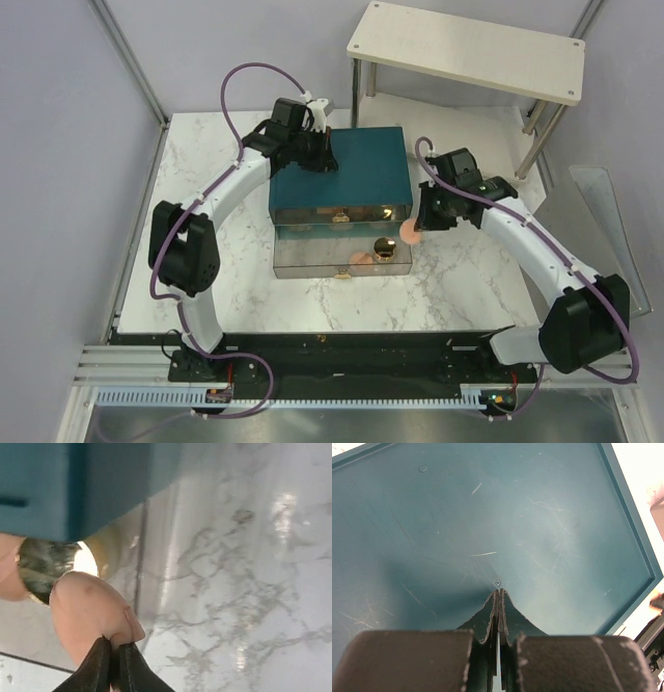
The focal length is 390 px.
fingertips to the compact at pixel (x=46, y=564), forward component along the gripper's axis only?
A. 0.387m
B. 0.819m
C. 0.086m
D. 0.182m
C
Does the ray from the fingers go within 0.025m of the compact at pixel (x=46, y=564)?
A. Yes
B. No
B
